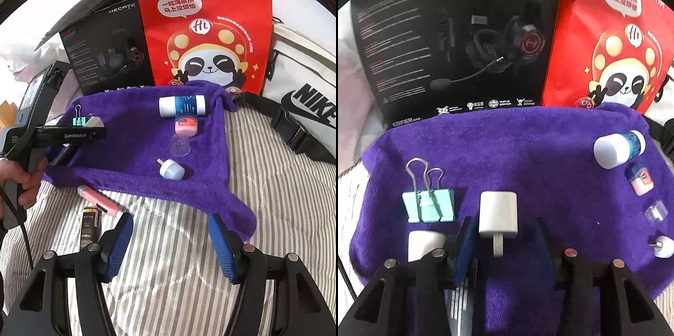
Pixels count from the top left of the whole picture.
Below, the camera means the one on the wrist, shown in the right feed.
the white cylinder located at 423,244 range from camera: 9.0 cm
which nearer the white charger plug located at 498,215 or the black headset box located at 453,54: the white charger plug
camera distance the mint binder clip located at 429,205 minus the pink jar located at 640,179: -2.1 cm
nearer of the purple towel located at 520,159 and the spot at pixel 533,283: the spot at pixel 533,283
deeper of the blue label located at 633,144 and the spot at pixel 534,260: the blue label located at 633,144
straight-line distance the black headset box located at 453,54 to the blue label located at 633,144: 21.8 cm
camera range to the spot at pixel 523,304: 9.2 cm
